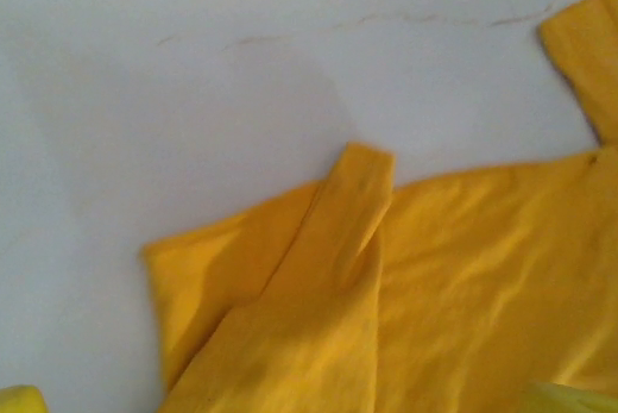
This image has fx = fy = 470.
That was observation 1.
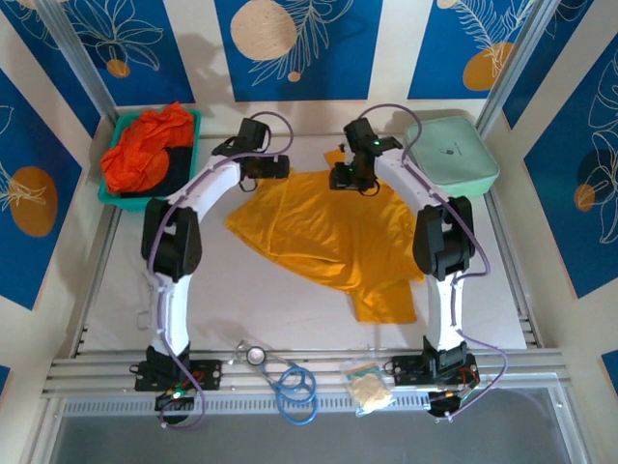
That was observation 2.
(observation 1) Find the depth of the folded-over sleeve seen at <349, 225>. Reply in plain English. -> Depth: 20.7 centimetres.
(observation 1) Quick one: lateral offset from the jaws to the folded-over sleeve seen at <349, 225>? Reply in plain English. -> Roughly 3.2 centimetres right.
